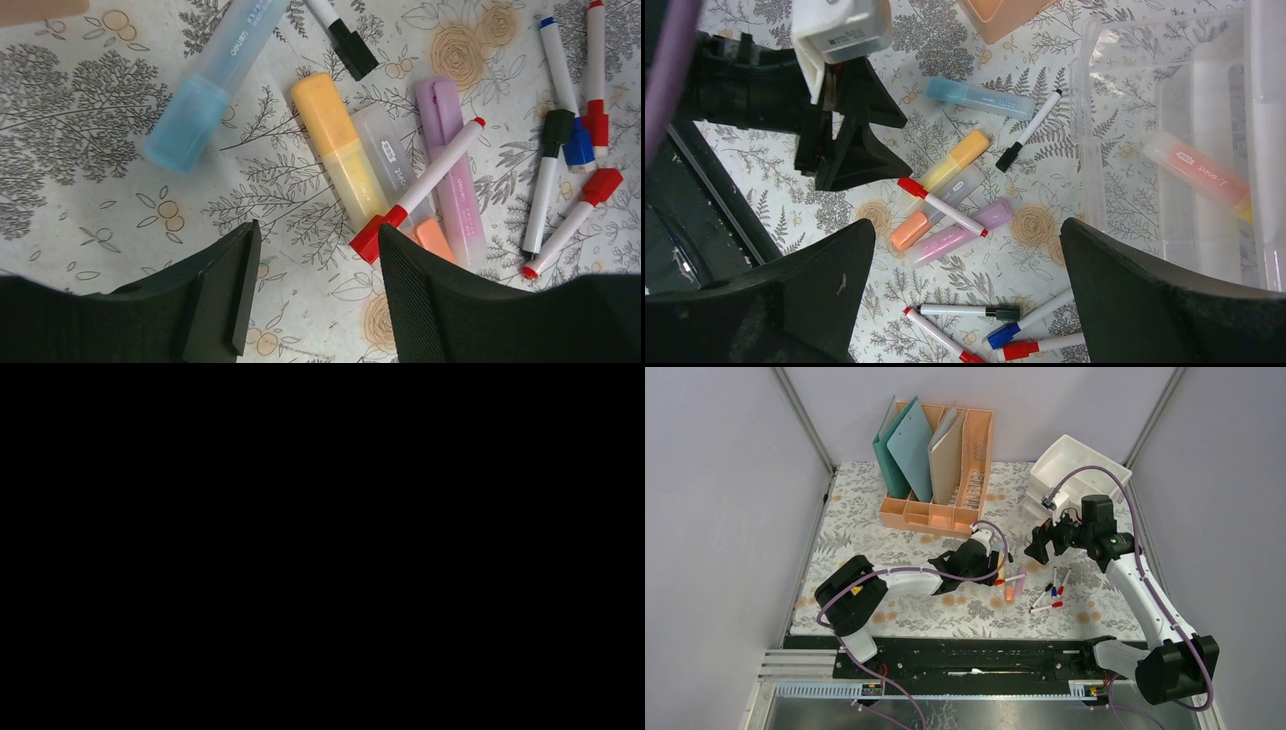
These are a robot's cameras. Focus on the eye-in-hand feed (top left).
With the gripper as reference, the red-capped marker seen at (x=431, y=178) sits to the right.
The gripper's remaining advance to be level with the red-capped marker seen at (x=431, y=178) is 0.035 metres.
